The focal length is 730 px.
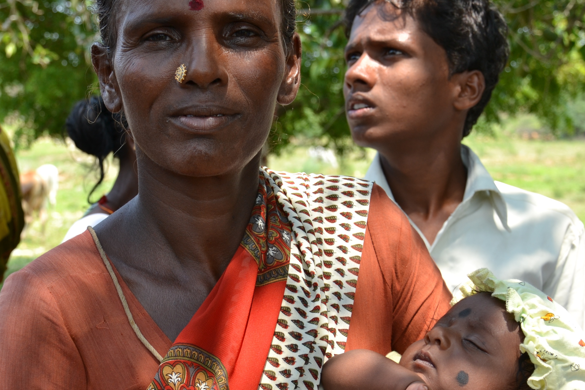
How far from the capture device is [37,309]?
4.09 ft

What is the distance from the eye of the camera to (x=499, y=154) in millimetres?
25176

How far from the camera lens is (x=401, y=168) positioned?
265cm

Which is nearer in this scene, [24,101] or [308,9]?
[308,9]

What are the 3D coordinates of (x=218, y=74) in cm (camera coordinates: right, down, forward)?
(-14, -22, 136)

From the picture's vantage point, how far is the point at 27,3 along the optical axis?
5.92 metres

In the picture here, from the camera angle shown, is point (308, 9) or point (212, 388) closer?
point (212, 388)

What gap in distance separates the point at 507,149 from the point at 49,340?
86.6 feet

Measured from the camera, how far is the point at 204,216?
1528 millimetres

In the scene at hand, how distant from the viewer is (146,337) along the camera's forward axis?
1.35 meters

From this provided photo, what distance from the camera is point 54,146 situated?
73.0 ft

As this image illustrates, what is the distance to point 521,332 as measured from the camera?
1.58 meters

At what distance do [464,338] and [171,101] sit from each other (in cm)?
79

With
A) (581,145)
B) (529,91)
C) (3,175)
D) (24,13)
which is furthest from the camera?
(581,145)

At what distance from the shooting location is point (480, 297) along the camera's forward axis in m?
1.64

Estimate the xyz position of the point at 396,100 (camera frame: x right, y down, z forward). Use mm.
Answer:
(358, -327, 2578)

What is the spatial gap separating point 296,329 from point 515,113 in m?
8.73

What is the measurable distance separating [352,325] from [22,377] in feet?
2.28

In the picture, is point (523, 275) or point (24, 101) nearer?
point (523, 275)

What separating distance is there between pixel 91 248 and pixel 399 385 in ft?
2.18

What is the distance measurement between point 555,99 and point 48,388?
334 inches

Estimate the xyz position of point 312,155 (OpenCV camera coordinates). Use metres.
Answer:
(0.34, -0.67, 12.57)

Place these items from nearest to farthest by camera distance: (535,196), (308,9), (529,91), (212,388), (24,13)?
(212,388)
(308,9)
(535,196)
(24,13)
(529,91)
